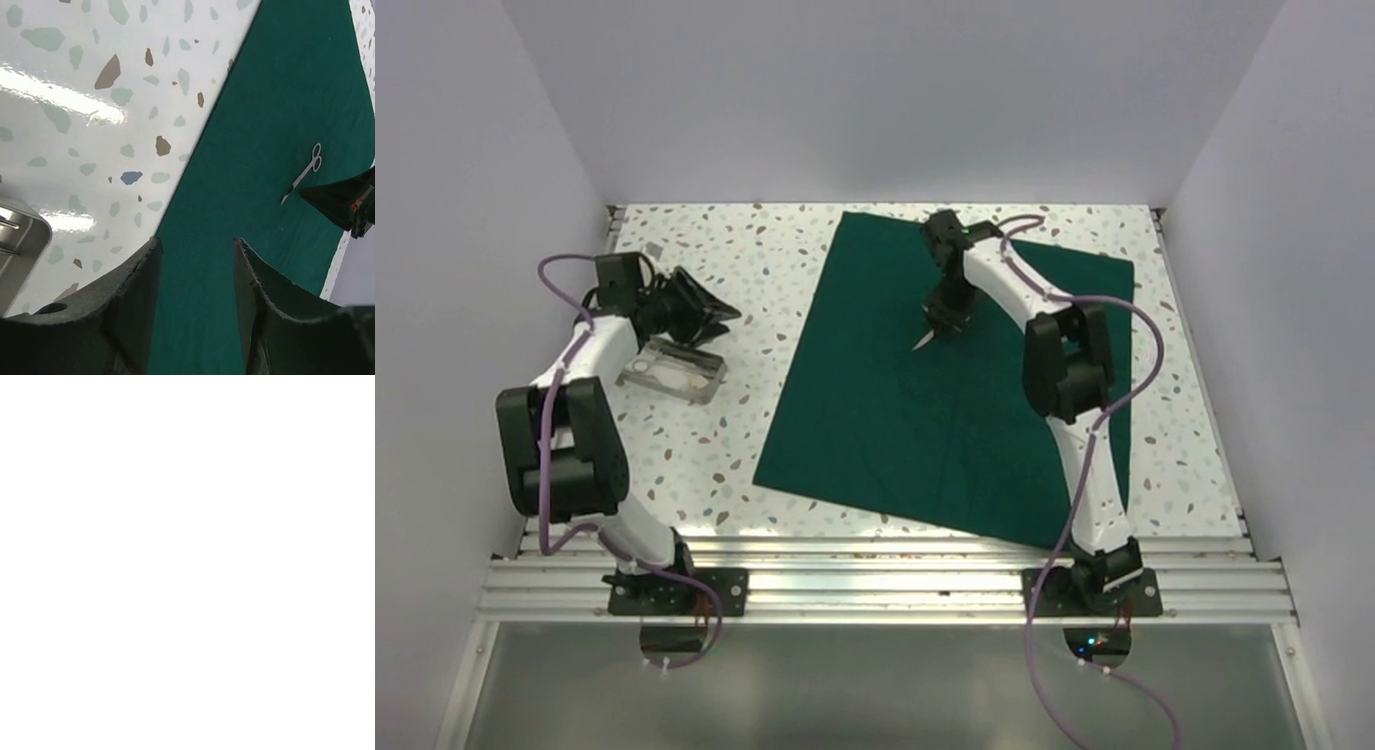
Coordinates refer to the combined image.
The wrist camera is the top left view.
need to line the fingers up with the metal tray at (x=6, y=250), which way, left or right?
left
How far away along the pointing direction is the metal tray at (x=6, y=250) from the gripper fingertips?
0.6 in
